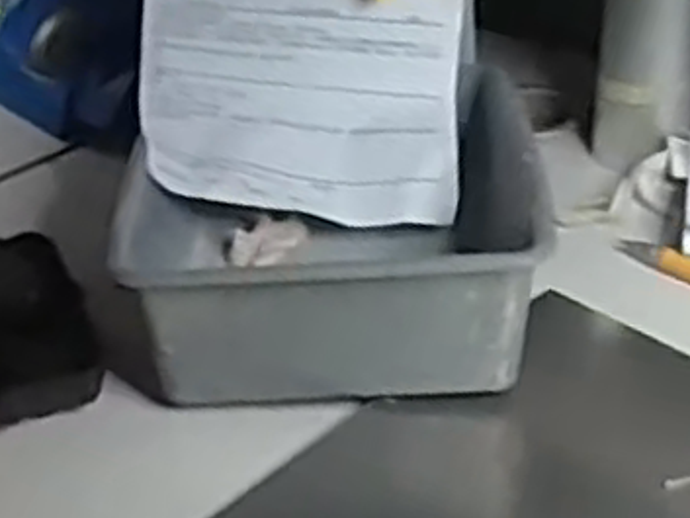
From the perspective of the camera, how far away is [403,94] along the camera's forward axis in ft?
1.915

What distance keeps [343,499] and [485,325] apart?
81mm

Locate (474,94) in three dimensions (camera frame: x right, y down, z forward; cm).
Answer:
(6.0, -7.7, 59.0)

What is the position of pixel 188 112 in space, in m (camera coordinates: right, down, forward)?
(-0.072, -0.068, 0.571)

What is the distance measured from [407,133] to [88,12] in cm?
21.3

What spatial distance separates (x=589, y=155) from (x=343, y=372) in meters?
0.240

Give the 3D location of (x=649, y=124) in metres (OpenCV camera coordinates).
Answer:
(0.149, -0.067, 0.625)

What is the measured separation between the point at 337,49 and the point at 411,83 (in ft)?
0.124

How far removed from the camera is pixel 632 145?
2.078 feet

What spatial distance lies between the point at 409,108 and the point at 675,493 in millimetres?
223

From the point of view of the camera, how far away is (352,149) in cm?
57.7

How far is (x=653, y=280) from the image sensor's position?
0.553 metres

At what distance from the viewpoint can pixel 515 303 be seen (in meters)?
0.455

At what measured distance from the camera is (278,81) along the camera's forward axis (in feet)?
1.902

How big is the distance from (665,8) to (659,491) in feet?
0.847

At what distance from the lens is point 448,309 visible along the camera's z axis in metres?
0.454

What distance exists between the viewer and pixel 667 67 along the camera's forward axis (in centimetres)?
61.2

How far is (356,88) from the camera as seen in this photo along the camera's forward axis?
1.913 feet
